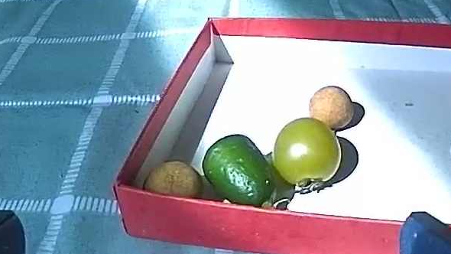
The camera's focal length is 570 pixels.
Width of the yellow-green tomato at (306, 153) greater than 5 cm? No
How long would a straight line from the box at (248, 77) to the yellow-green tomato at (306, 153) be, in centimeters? Looks like 12.4 cm.
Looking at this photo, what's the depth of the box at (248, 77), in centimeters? Approximately 39.4 cm.
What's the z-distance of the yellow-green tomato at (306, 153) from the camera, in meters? Its depth is about 0.278 m.
